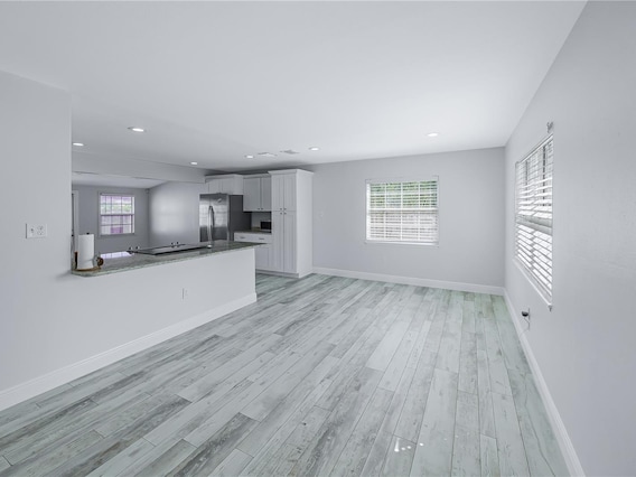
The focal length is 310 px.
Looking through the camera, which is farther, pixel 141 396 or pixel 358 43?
pixel 141 396

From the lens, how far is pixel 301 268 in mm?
6377

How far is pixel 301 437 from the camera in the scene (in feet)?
6.15

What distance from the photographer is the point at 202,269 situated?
3796mm

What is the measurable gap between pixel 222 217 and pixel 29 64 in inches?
185

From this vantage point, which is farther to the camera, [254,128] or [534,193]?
[254,128]

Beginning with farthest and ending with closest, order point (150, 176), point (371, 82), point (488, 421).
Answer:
point (150, 176), point (371, 82), point (488, 421)

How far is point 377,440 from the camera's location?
1842 mm

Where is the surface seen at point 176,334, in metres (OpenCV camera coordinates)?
(-1.57, 1.06, 3.43)

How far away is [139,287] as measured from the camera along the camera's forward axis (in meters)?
3.10

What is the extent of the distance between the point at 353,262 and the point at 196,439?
4661 millimetres

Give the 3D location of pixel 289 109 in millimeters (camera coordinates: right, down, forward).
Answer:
(-279, -1275, 3028)

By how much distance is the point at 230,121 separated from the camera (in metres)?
3.43

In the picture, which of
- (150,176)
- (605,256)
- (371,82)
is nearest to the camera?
(605,256)

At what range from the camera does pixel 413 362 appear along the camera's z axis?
110 inches

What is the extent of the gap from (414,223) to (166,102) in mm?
4323

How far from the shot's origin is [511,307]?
401 centimetres

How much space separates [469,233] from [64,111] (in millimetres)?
5354

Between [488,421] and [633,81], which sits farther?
[488,421]

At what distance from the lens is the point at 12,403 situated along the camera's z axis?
222 cm

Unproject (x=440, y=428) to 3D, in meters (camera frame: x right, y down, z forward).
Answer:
(0.78, 1.21, 1.94)

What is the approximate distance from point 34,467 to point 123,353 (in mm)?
1287

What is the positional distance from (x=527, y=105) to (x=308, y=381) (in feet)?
10.6
